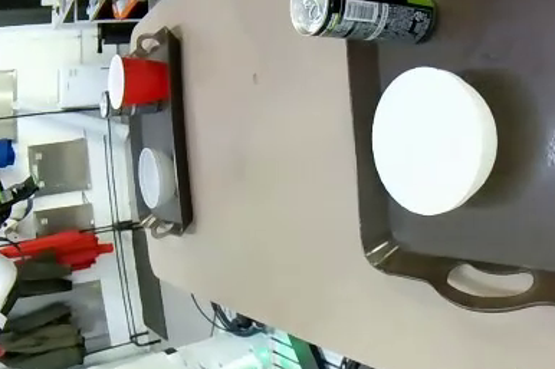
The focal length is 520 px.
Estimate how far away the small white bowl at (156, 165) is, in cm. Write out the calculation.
Physical size ≈ 10.3 cm
Edge pixels: (157, 151), (157, 206)
Size in pixels = 206 - 151 = 55 px
Depth = focal length * physical size / size in pixels = 520 * 10.3 / 55 = 97.4 cm
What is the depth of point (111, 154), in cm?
407.5
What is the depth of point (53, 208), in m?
3.850
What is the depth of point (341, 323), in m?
0.615
